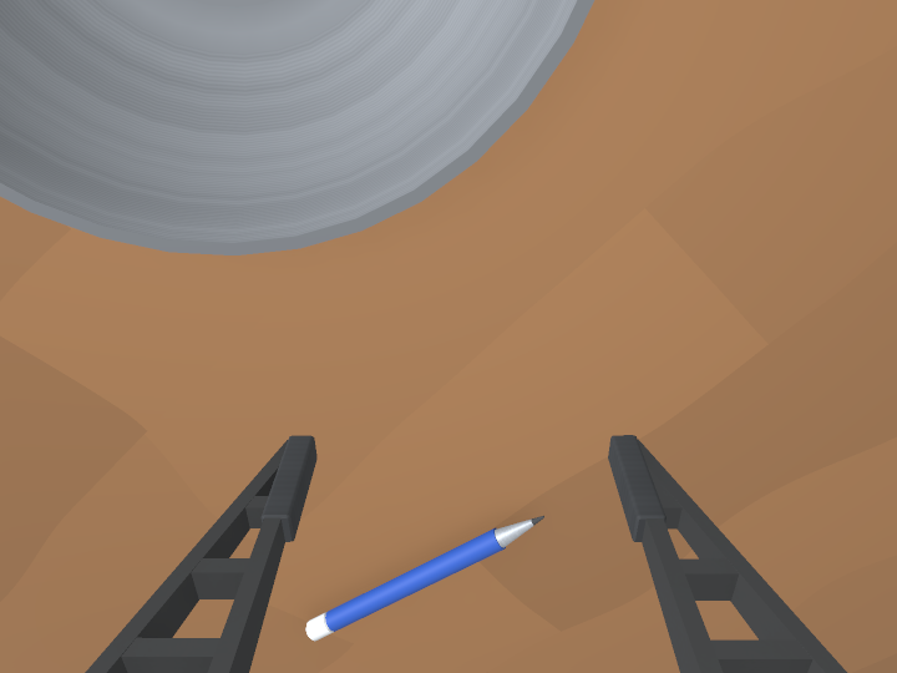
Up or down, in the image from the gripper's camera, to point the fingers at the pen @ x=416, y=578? down
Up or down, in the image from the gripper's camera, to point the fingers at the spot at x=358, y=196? up
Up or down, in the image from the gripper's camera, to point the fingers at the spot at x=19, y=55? up
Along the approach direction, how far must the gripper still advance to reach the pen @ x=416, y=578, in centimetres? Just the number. 4.5
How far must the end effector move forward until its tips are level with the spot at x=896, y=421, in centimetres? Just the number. 5.8
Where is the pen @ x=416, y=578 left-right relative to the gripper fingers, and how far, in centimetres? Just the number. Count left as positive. +1.6
